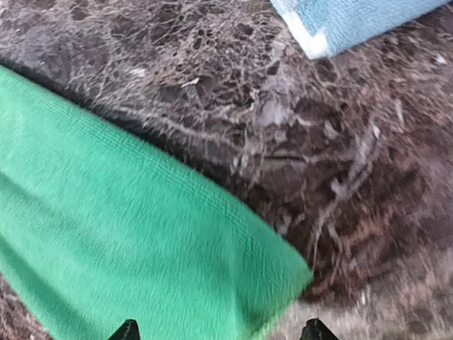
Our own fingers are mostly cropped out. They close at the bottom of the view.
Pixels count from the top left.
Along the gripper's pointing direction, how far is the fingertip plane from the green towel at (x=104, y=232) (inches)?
2.3

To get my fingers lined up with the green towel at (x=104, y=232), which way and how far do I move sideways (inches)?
left: 2.4

